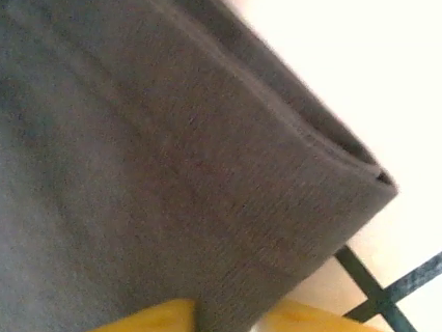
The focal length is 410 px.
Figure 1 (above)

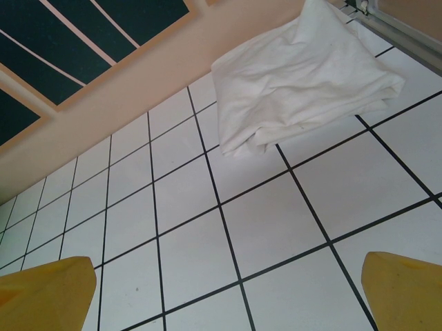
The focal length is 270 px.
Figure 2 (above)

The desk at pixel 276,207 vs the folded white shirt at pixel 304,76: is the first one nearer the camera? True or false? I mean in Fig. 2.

True.

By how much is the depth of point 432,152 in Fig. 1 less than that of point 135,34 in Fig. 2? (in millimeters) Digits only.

379

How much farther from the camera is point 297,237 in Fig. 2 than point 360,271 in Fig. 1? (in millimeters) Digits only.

194

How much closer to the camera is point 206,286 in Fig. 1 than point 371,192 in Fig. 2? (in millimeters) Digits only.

179

